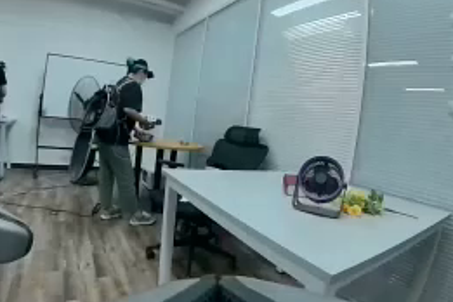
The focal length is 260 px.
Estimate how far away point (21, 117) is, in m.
3.323
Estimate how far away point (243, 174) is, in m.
1.453
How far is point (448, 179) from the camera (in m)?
1.033
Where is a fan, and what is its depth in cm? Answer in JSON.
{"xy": [321, 184], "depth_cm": 83.9}
